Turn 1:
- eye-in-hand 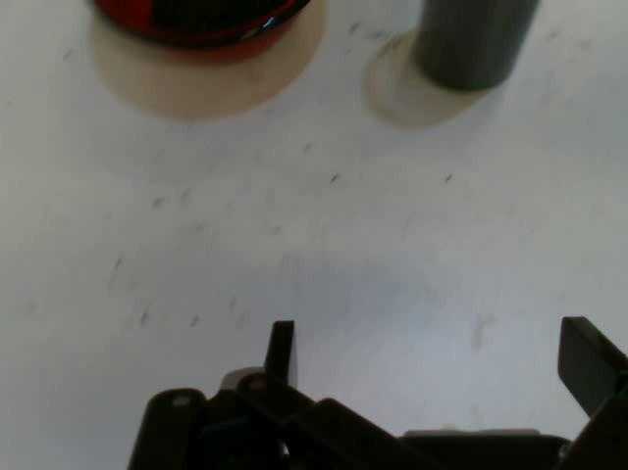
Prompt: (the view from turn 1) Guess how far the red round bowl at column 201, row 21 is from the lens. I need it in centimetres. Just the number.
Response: 35.2

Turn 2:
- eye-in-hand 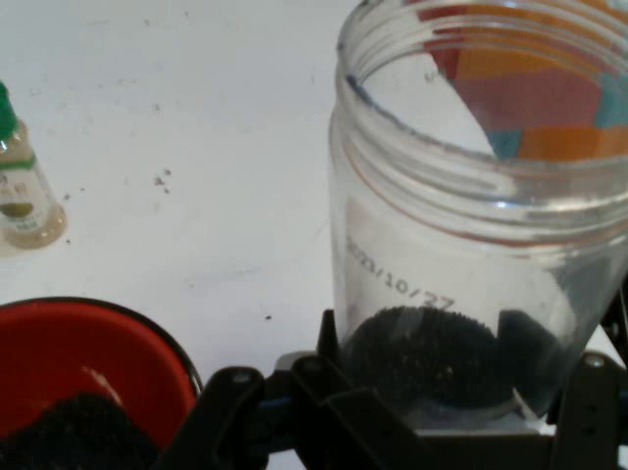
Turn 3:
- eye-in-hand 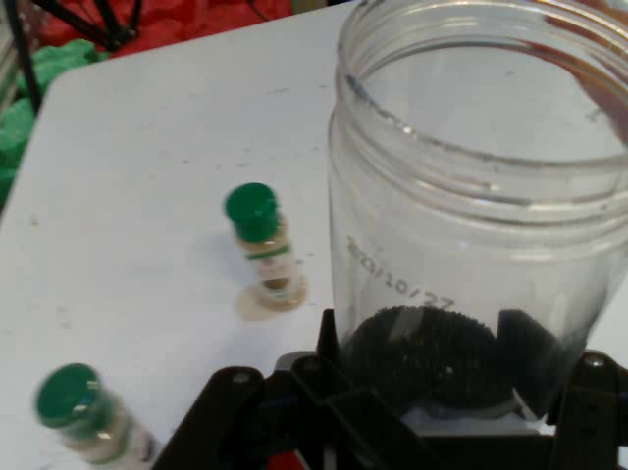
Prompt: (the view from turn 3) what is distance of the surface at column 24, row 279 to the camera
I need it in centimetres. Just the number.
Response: 53.0

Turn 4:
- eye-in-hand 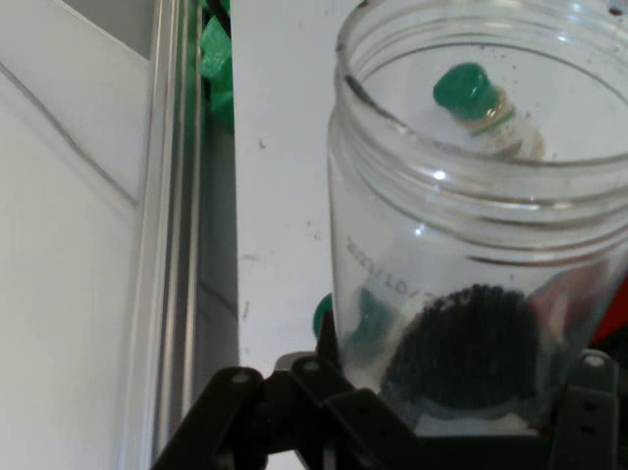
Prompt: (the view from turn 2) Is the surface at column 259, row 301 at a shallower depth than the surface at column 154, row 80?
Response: yes

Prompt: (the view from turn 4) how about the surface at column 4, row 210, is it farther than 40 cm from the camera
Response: yes

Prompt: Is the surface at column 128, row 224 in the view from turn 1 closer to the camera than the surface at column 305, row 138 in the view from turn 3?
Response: yes

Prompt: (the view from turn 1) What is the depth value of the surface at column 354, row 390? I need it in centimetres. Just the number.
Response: 30.4

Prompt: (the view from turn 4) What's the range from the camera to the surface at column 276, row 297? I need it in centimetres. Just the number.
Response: 52.8

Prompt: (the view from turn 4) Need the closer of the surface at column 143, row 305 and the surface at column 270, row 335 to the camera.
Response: surface at column 270, row 335

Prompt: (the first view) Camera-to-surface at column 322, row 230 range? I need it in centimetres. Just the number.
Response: 33.8

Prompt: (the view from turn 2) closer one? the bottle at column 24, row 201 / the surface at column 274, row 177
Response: bottle at column 24, row 201

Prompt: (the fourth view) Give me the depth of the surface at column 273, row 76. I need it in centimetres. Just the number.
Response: 65.6

